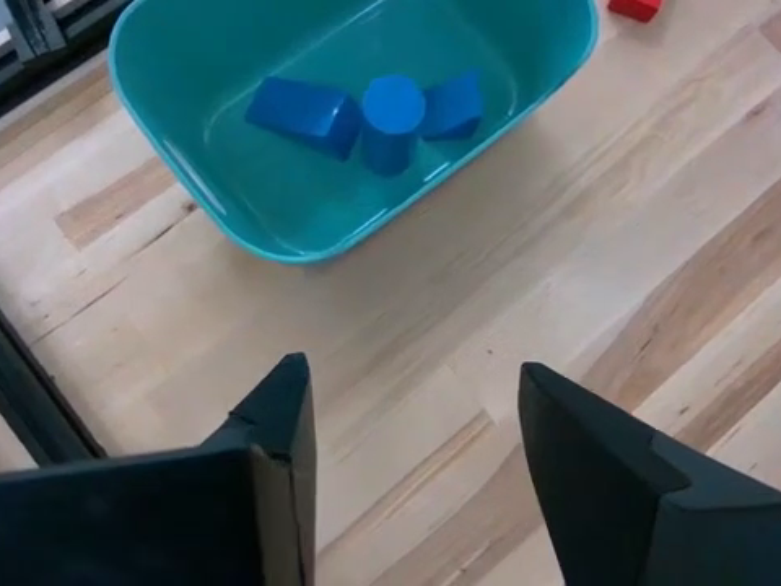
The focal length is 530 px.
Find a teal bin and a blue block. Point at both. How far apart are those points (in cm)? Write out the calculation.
Teal bin: pixel (295, 202), depth ≈ 30.3 cm
Blue block: pixel (305, 111), depth ≈ 29.2 cm
Offset across the image ≈ 4.9 cm
Depth offset = 30.3 - 29.2 = 1.1 cm
Distance = √(offset across the image² + depth offset²) = √(4.9² + 1.1²) = 5.0 cm
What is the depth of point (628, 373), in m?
0.303
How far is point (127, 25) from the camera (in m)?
0.232
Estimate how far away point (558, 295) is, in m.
0.308
